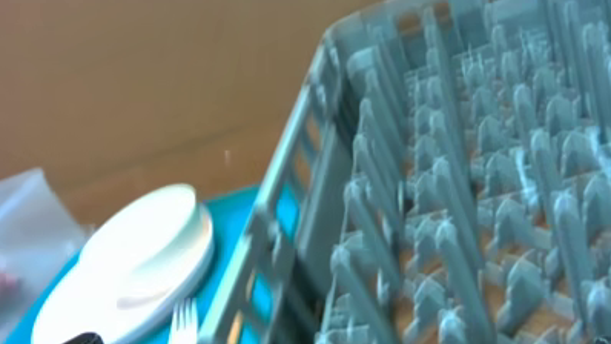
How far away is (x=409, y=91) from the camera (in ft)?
1.74

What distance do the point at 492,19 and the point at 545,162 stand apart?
0.25 metres

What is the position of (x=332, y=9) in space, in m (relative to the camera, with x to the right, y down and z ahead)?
(0.033, -0.190, 0.586)

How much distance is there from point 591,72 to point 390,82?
218mm

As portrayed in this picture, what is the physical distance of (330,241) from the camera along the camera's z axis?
35.5 centimetres

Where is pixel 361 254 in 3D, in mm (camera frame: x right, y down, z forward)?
(40, 58, 350)

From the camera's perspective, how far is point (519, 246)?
303 millimetres

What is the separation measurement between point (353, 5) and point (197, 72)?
23.2 centimetres

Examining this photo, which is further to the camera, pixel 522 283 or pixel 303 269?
pixel 303 269

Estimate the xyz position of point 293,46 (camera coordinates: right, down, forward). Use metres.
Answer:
(-0.013, -0.155, 0.624)

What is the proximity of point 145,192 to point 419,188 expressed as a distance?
44.5 centimetres

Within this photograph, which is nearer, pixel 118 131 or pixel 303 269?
pixel 303 269

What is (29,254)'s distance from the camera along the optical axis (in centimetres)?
57.2

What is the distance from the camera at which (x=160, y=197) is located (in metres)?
0.51

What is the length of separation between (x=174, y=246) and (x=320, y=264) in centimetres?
16.3

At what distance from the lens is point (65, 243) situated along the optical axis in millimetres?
602

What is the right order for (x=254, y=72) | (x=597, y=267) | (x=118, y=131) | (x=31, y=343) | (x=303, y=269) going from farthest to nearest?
(x=118, y=131), (x=254, y=72), (x=31, y=343), (x=303, y=269), (x=597, y=267)

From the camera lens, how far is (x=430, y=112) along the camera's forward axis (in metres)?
0.47

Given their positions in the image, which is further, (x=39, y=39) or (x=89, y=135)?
(x=89, y=135)

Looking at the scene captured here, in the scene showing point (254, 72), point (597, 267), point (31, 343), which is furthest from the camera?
point (254, 72)

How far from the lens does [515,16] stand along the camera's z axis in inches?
19.70

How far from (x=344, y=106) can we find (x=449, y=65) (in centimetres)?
13.0

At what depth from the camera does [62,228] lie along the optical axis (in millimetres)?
601
